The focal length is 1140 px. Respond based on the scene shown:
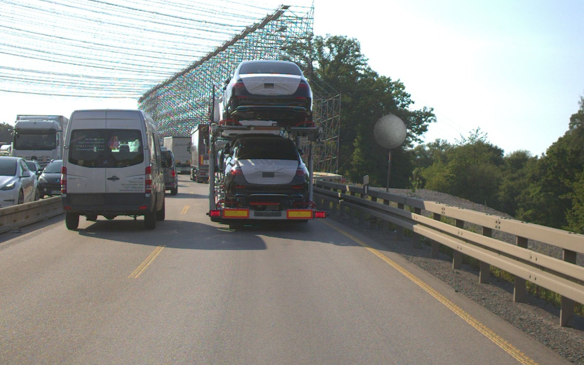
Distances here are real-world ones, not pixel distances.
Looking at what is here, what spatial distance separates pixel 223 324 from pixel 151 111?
1378cm

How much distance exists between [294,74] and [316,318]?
1335 cm

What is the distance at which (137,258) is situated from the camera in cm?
1773

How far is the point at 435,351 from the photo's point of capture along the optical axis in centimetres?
943

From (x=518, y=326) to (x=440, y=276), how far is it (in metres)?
4.67

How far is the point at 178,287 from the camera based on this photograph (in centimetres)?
1366

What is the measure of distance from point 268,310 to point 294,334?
62.6 inches

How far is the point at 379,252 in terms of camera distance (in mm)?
19361

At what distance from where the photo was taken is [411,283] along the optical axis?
1464 cm

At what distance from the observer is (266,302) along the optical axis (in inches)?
491

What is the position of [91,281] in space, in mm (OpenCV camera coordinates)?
(-2515, 1236, 14329)

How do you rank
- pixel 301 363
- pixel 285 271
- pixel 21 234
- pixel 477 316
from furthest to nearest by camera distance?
pixel 21 234
pixel 285 271
pixel 477 316
pixel 301 363

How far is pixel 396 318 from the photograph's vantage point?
11473mm

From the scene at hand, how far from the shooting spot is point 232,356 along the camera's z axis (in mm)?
9070

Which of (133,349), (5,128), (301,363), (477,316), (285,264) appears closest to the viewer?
(301,363)

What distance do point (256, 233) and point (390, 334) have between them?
13.7 metres

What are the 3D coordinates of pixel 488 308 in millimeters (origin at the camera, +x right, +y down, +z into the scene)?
(2093, 1339, 12226)

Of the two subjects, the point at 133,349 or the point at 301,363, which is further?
the point at 133,349

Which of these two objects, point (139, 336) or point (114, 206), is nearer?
point (139, 336)

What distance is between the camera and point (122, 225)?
26.0 metres

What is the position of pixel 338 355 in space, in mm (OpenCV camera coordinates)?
(380, 1391, 9286)

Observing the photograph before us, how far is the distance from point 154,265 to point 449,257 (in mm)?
5353

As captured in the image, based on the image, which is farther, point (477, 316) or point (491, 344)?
point (477, 316)
